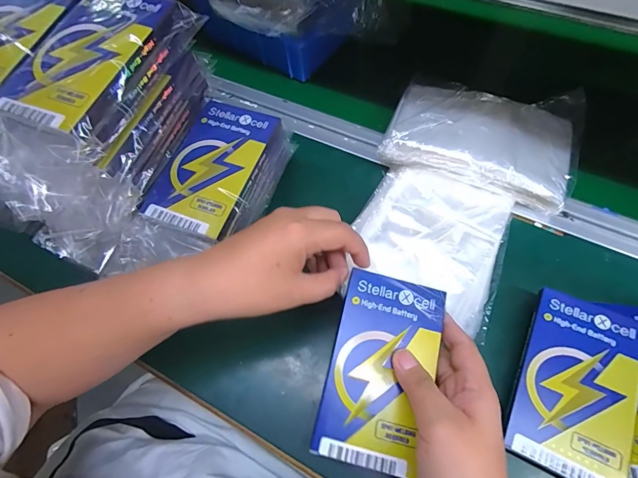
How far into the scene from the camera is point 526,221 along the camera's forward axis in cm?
36.6

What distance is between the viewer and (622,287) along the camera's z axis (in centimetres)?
33.2

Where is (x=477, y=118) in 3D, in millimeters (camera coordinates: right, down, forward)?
(165, -125, 373)

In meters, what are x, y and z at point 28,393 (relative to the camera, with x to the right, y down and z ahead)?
(-0.211, 0.112, 0.260)

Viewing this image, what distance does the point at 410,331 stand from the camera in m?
0.274

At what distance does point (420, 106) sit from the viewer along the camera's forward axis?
38.2cm

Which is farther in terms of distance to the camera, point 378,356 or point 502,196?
point 502,196

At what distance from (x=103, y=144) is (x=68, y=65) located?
61mm

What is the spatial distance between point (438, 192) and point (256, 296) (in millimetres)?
221

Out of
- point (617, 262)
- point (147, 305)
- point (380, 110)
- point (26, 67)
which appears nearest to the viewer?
point (147, 305)

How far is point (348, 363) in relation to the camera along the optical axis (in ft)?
0.863

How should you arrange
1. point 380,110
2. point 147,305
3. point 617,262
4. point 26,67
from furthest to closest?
1. point 380,110
2. point 617,262
3. point 26,67
4. point 147,305

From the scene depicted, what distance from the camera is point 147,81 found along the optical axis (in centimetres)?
27.7

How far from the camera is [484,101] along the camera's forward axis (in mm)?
390

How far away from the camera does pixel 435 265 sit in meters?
0.334

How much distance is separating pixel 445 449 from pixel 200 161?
0.286 m

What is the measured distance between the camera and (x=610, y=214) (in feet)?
1.204

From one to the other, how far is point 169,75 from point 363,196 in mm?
211

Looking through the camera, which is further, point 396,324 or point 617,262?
point 617,262

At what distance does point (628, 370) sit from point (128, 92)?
0.428 meters

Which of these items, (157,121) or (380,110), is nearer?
(157,121)

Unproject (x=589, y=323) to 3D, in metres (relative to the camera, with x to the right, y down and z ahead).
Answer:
(0.219, 0.069, 0.290)

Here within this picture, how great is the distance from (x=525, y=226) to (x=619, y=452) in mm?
199
